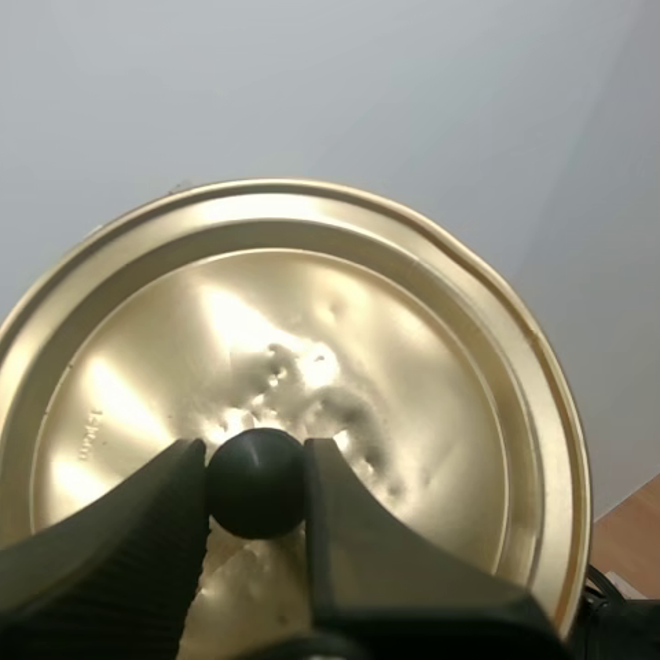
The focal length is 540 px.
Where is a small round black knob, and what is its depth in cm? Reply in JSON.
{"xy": [255, 470], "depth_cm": 12.1}
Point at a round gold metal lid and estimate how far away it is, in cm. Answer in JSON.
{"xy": [307, 308], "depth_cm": 15.8}
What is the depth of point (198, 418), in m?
0.151
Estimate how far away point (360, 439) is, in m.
0.149
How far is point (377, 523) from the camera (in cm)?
8.0
